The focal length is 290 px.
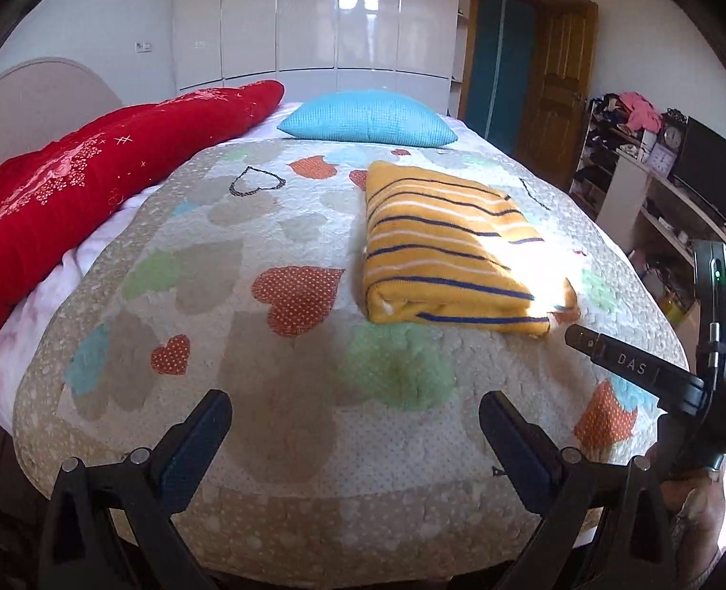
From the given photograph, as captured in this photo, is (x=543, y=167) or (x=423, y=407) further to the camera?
(x=543, y=167)

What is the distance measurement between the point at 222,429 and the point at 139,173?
0.605m

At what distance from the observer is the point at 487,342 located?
0.775ft

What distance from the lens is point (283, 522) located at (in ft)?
0.446

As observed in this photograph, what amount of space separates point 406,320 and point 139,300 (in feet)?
0.923

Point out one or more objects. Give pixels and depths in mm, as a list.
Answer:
- teal pillow [368,118]: 605 mm
- folded jumper [450,254]: 248 mm

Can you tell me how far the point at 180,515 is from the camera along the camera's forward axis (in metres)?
0.122

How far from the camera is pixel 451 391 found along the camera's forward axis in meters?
0.202

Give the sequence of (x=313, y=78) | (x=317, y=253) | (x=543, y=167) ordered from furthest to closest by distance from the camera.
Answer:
(x=543, y=167), (x=313, y=78), (x=317, y=253)

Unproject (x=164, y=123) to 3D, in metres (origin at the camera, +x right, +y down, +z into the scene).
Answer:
(-0.449, -0.399, 0.473)

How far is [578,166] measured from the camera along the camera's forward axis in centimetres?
174.8

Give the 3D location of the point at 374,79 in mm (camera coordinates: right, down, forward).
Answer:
(91, -1551, 1702)

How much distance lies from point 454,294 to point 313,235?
0.197m

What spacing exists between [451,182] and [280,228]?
8.83 inches

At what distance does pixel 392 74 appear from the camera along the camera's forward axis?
1672mm

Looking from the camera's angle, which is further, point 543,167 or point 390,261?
point 543,167

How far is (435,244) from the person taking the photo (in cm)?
25.5

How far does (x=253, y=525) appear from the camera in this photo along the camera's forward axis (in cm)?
13.1
